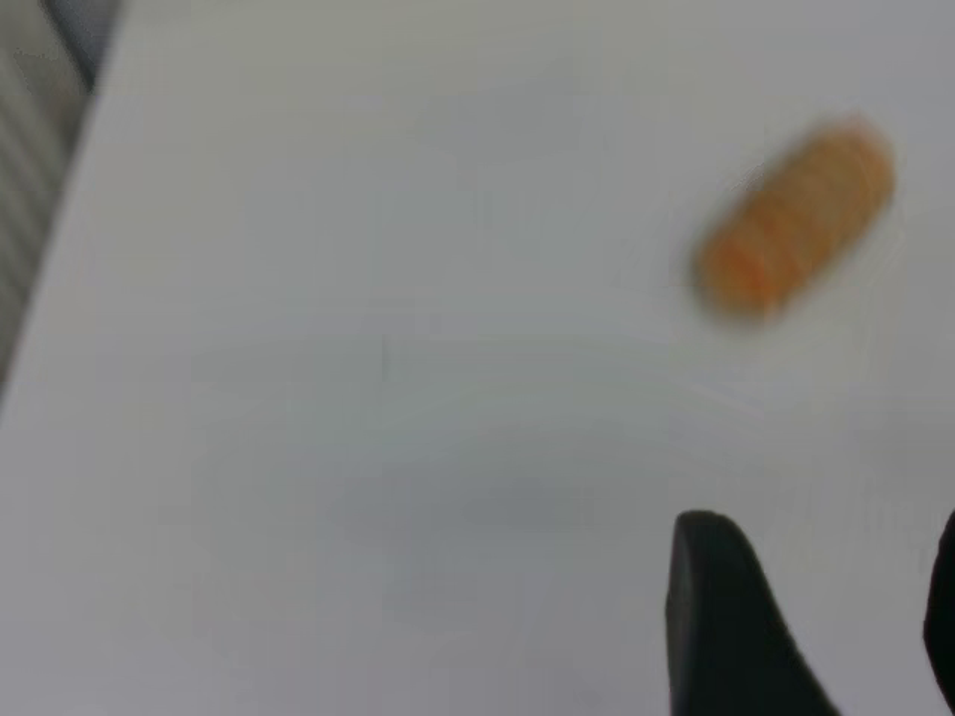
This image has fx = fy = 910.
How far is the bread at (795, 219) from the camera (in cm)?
51.6
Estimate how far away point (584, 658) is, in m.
0.430
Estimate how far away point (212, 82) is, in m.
0.641
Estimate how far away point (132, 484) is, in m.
0.487
